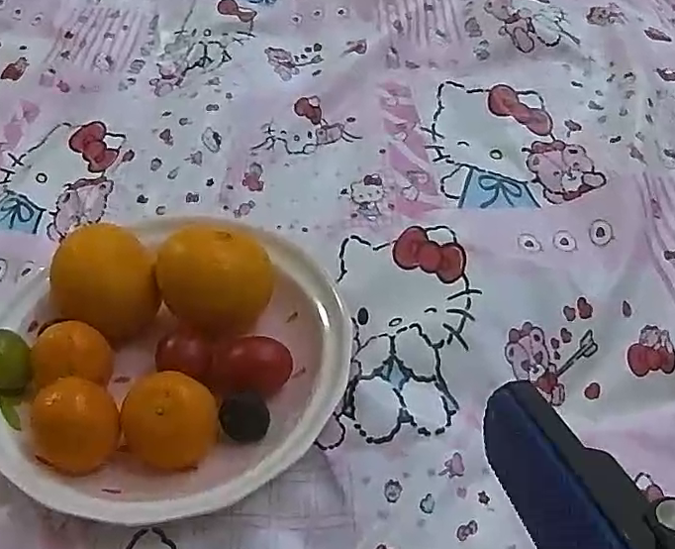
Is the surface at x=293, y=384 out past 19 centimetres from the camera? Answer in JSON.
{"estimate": true}

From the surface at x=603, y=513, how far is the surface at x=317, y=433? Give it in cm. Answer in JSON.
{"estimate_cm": 18.6}

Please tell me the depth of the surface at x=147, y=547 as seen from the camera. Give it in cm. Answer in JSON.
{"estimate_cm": 24.0}

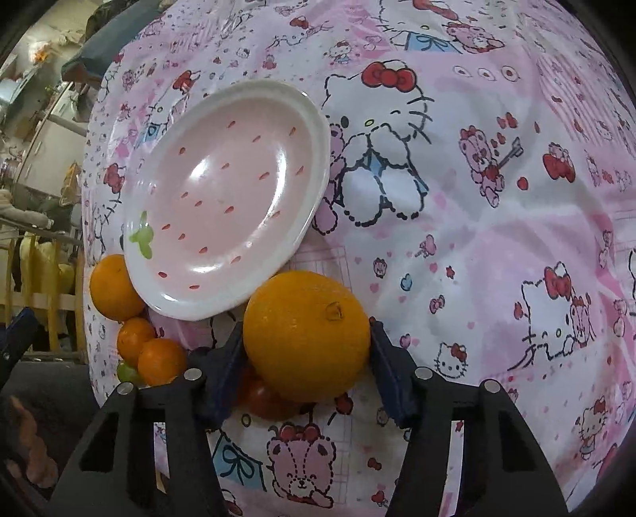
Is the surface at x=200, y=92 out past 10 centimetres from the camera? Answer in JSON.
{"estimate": true}

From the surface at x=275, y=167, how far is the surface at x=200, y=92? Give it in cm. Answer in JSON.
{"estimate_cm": 16.5}

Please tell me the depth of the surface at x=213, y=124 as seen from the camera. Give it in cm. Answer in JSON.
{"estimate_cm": 19.1}

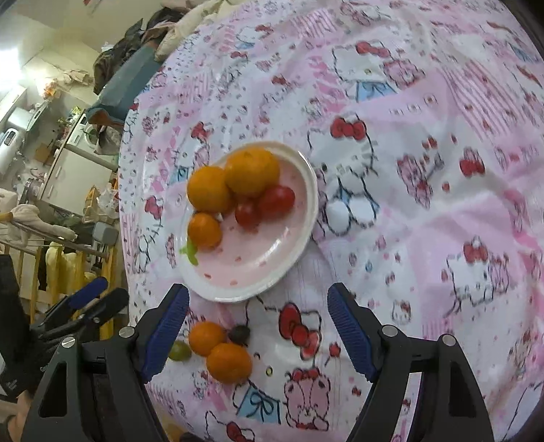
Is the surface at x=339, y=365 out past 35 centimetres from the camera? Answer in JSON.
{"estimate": false}

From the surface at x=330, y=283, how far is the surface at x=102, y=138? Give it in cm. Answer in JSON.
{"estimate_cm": 94.2}

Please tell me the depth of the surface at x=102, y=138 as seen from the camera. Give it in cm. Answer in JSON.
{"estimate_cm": 65.8}

